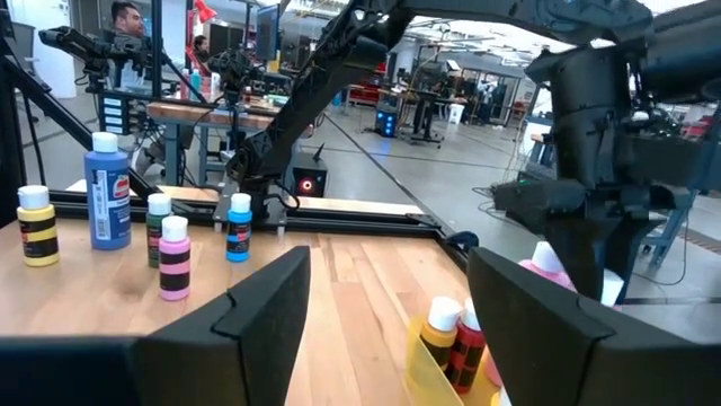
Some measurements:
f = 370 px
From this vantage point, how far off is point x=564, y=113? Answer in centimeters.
roughly 30.2 cm

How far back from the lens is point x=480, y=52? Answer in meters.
roughly 5.183 m

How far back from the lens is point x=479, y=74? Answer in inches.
roughly 211.1 in

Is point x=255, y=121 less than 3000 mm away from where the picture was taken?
yes

